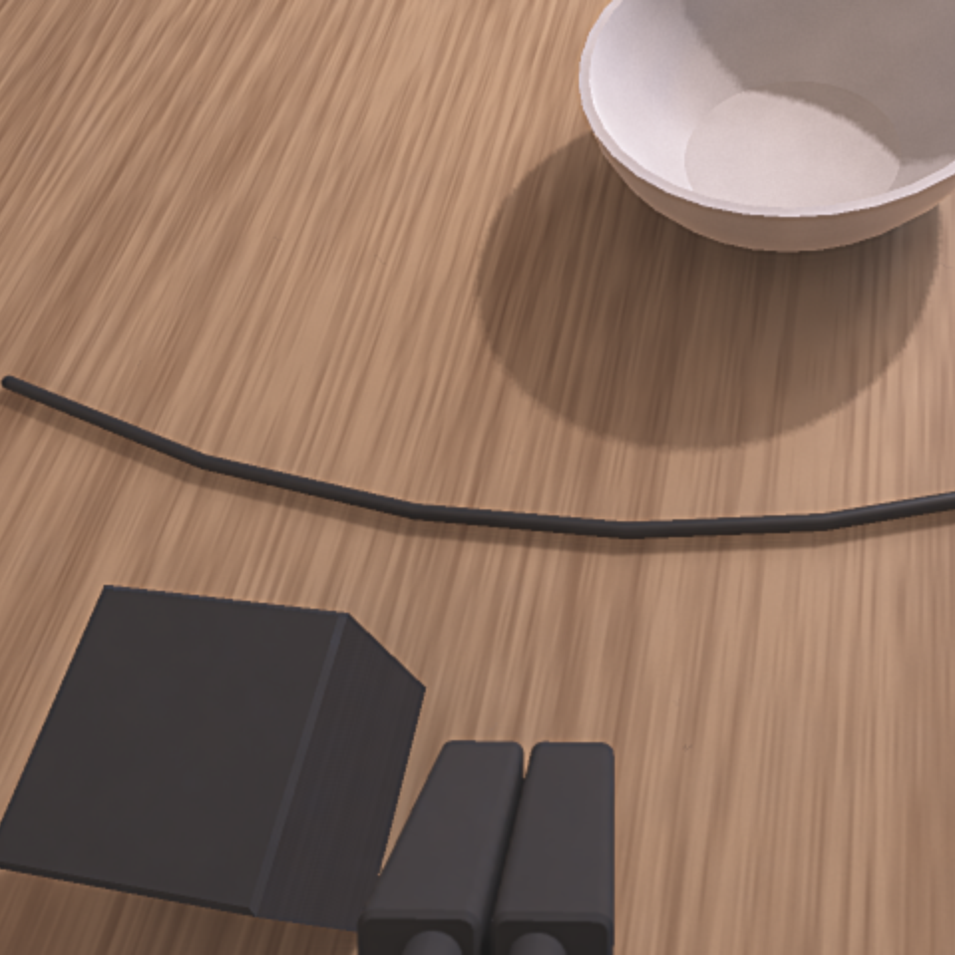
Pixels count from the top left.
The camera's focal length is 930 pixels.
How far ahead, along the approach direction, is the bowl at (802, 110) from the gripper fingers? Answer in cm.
19.3 centimeters

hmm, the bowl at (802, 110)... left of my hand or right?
right

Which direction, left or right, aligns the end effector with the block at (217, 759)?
left

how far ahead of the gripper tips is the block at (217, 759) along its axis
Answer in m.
0.049 meters

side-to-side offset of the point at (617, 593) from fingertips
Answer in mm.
right: 11 millimeters

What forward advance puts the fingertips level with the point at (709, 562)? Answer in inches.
4.6 inches

